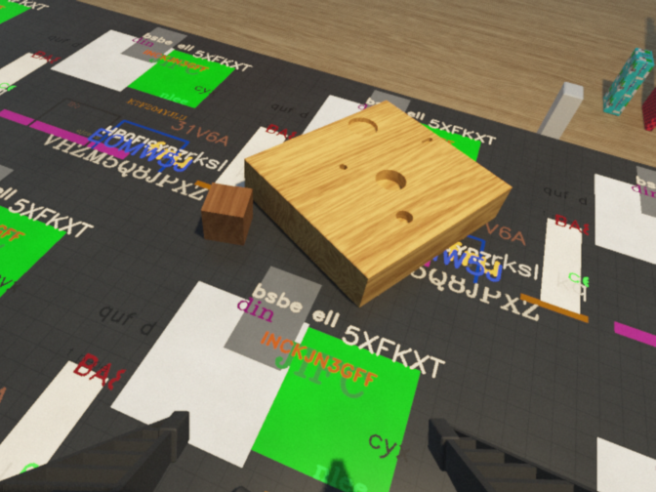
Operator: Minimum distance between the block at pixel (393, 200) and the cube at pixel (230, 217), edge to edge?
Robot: 11 millimeters
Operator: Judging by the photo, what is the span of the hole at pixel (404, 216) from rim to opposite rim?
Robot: 12 millimeters
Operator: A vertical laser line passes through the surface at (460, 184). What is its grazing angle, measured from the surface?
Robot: 90°
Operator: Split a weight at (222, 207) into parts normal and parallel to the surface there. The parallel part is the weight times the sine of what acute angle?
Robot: 0°
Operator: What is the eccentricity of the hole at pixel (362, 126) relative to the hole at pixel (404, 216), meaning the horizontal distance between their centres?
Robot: 102 millimeters
